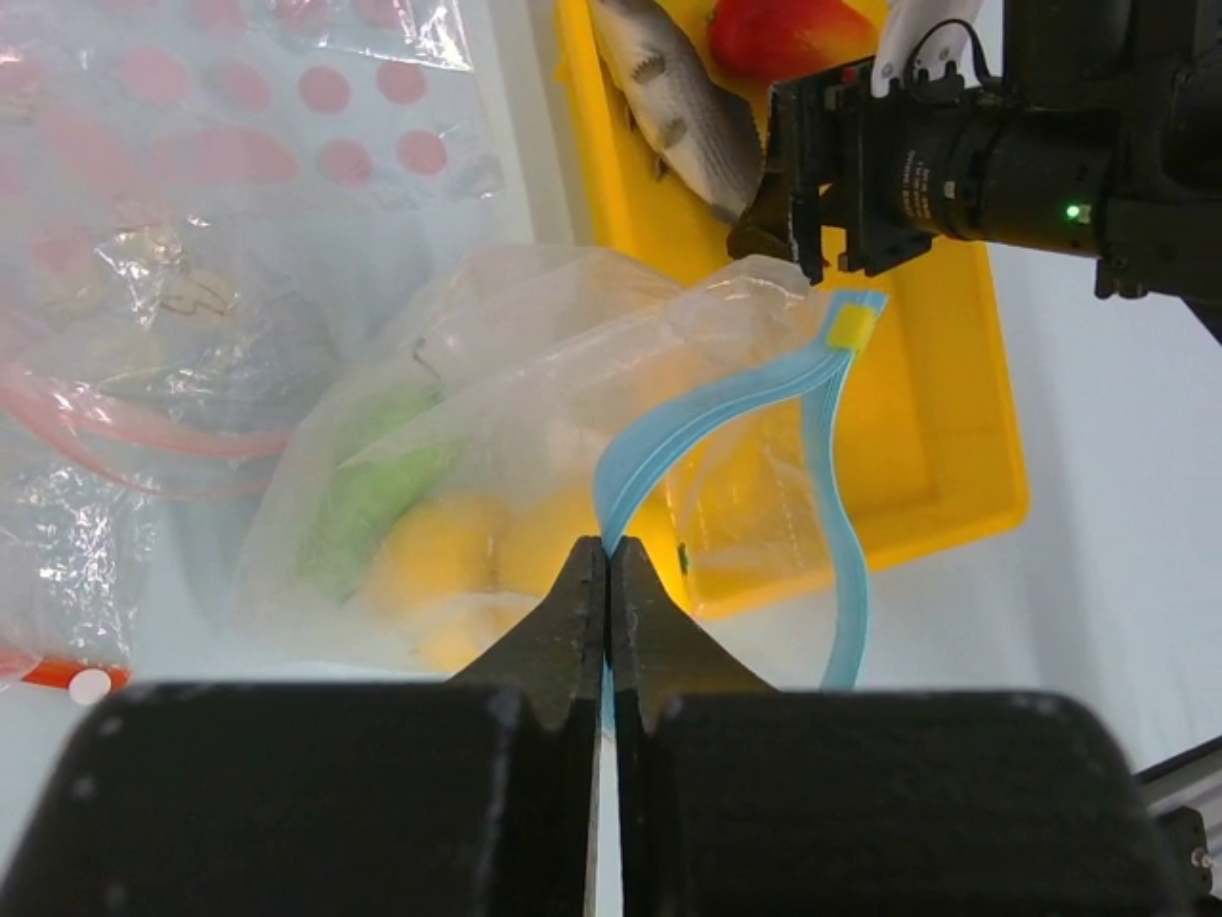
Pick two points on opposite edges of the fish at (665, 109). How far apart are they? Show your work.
Real size ≈ 5.2 cm
Endpoints: (636, 123), (718, 86)
Apparent size = sqrt((718 - 636)^2 + (123 - 86)^2) = 90 px
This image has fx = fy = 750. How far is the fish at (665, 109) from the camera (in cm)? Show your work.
Distance = focal length * real size / apparent size = 750 * 5.2 / 90 = 43.3 cm
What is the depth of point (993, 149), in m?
0.304
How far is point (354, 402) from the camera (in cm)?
37.3
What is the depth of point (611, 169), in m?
0.388
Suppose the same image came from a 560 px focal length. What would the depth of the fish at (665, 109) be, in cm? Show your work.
Distance = focal length * real size / apparent size = 560 * 5.2 / 90 = 32.4 cm
